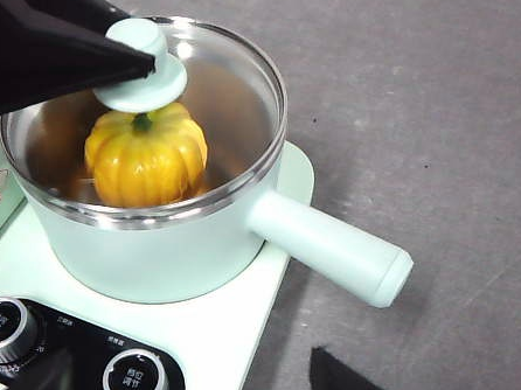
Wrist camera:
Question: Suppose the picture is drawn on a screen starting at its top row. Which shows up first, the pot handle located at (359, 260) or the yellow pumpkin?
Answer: the yellow pumpkin

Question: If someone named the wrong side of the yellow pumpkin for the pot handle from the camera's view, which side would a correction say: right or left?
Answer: right

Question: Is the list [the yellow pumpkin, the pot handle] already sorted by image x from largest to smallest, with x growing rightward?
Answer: no

